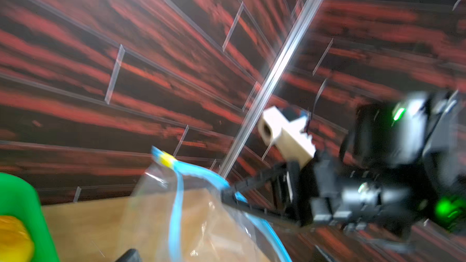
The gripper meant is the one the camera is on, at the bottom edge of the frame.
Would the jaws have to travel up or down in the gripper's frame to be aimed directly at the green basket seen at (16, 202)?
down

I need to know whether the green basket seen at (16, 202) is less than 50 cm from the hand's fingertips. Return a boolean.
true

